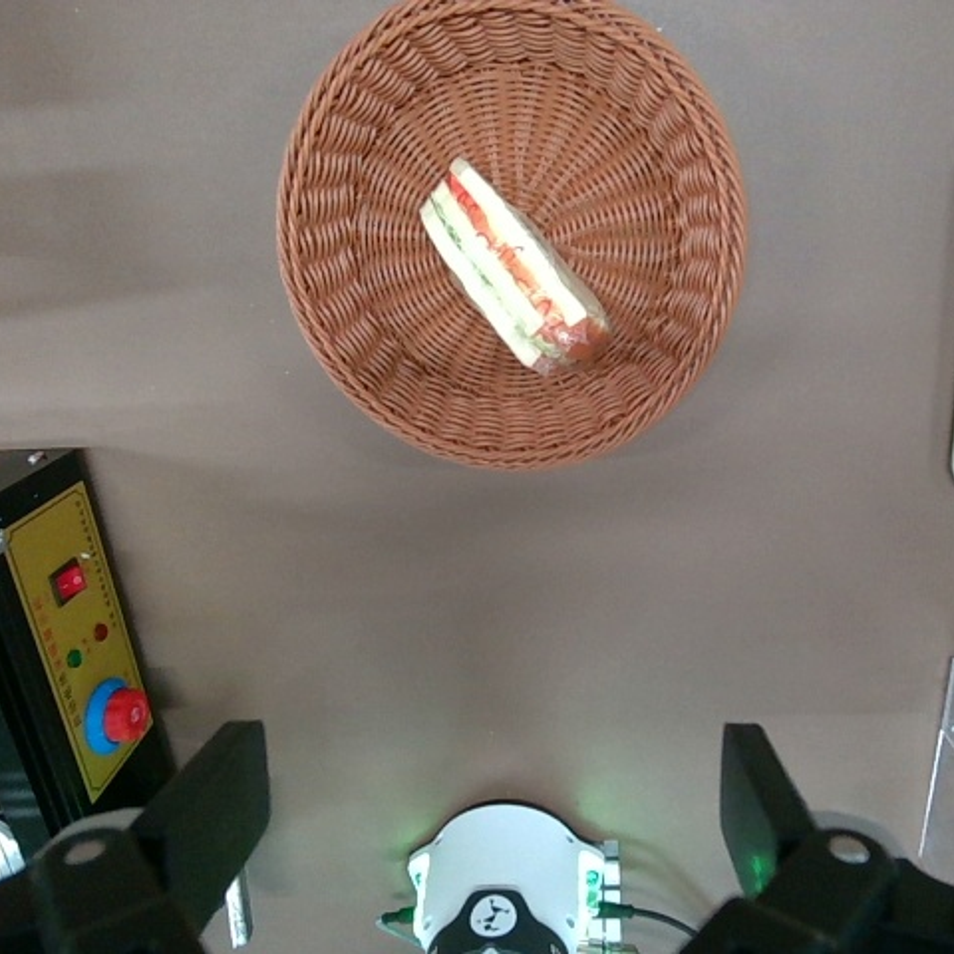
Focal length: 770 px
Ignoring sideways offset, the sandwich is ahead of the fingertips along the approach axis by 0.31 m.
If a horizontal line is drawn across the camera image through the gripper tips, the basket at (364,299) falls above it.
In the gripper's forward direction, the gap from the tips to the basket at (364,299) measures 0.39 m.
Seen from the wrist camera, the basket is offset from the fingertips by 0.12 m to the left.
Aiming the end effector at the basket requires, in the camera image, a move up.
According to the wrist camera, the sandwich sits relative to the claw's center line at 0.13 m up.
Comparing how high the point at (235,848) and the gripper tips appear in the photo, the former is lower.
